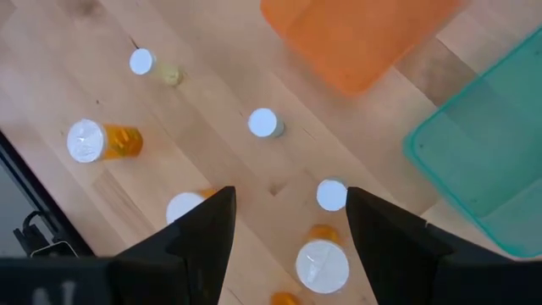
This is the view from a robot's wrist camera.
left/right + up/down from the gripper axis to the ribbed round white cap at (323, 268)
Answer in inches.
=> 1.3 inches right, 4.8 inches down
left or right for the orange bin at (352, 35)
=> right
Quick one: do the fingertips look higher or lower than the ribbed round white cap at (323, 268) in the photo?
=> higher
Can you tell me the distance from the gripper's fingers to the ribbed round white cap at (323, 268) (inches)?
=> 6.1 inches
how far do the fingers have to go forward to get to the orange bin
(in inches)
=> 8.8 inches
